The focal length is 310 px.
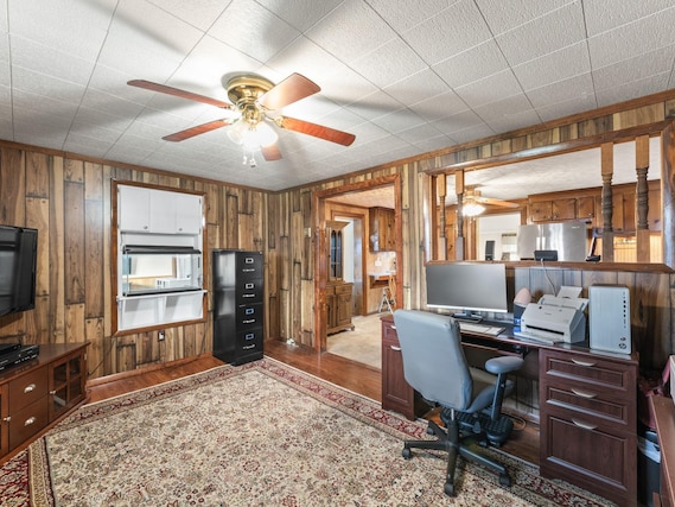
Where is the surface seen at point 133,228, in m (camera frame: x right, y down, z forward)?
(-2.38, -0.29, 3.64)

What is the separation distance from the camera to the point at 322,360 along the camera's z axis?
13.5 ft

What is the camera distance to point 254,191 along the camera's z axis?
483 cm

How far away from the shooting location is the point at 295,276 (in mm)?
4860

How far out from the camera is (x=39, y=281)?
3.04 meters

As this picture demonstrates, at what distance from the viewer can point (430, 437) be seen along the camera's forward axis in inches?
94.2

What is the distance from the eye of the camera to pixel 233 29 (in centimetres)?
145

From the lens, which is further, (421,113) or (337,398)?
(337,398)

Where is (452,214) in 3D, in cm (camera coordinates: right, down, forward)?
(253, -86, 691)

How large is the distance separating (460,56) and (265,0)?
1031 millimetres

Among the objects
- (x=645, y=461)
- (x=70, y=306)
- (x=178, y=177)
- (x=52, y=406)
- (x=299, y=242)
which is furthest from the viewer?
(x=299, y=242)

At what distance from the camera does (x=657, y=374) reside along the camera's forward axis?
2.06 meters

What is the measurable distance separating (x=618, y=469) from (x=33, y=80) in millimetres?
4049

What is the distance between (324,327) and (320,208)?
5.64 ft

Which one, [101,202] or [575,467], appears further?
[101,202]

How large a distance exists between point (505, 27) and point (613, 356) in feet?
6.05

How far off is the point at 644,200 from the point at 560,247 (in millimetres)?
1146

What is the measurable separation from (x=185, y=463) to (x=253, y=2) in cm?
265

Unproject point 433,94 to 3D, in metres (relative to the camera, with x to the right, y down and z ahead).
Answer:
(0.64, -1.05, 2.07)

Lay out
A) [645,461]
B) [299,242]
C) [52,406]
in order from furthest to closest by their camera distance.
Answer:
[299,242]
[52,406]
[645,461]

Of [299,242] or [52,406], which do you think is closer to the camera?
[52,406]

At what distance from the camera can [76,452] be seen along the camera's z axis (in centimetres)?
218

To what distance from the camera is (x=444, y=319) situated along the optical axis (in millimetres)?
1784
